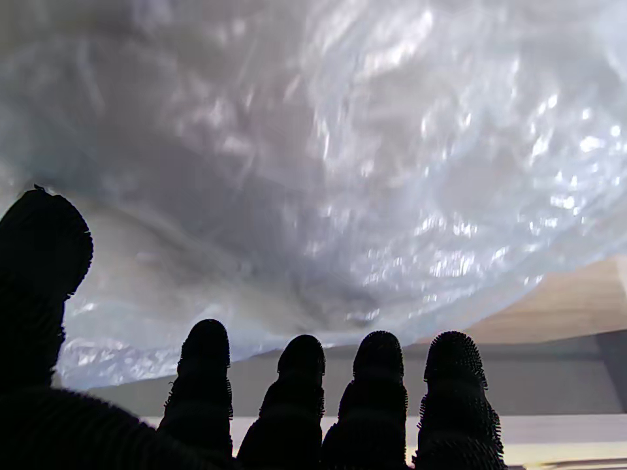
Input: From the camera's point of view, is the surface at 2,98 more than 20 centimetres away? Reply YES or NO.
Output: NO
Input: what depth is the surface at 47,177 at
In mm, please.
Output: 105
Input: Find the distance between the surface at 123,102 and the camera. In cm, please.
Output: 9.2
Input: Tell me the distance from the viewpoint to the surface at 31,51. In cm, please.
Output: 7.8
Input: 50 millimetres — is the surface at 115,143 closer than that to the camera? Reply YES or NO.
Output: NO
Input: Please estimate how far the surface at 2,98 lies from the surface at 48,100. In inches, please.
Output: 0.4
